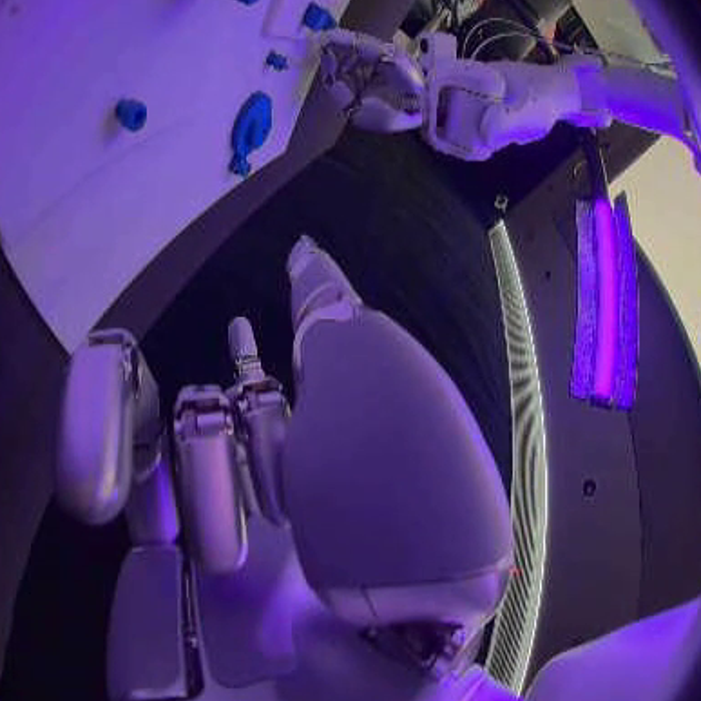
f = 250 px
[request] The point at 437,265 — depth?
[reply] Around 148.8 cm.
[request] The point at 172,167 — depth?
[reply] Around 14.5 cm.
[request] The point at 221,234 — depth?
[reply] Around 34.2 cm.
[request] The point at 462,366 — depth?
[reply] Around 129.2 cm.
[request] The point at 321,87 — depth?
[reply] Around 32.2 cm.
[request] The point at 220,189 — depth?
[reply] Around 24.2 cm.
